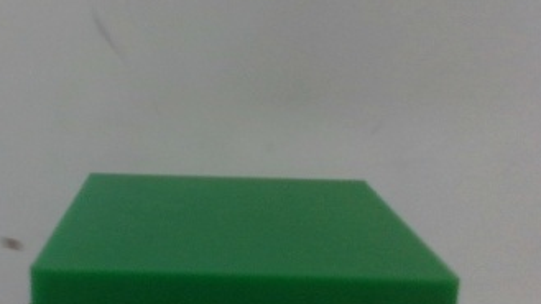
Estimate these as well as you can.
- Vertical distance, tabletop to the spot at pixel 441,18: 0.000 metres.
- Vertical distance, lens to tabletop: 0.200 metres.
